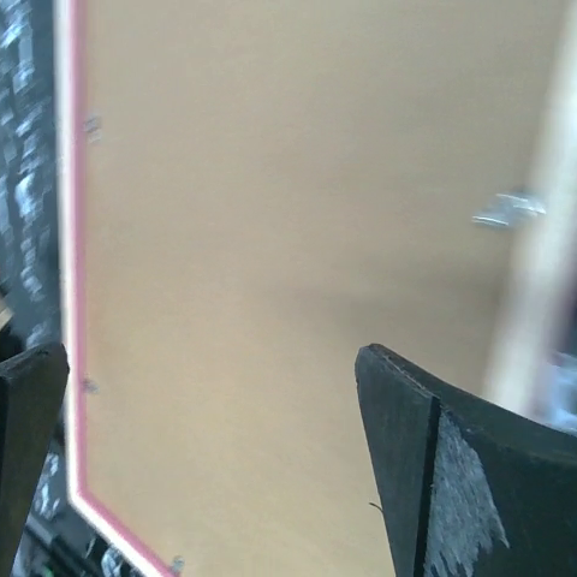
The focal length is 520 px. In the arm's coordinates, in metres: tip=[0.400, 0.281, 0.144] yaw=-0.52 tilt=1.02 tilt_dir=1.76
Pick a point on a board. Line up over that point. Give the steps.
Board: pixel (310, 131)
Spot straight below the gripper: (411, 300)
Error right in the picture ≈ -0.055 m
Error up in the picture ≈ 0.077 m
Picture right, in the arm's axes = (cos(yaw), sin(yaw)) = (cos(-0.52), sin(-0.52)) = (0.868, -0.497)
Picture up, in the arm's axes = (-sin(yaw), cos(yaw)) = (0.497, 0.868)
Move = error right · picture right + error up · picture up = -0.055 · (0.868, -0.497) + 0.077 · (0.497, 0.868) = (-0.009, 0.094) m
New position = tip + move = (0.400, 0.281) + (-0.009, 0.094) = (0.391, 0.375) m
Length of the move = √((-0.009)² + 0.094²) = 0.094 m
Lined up to begin with (within 0.02 m)? 0.094 ≥ 0.02, so no
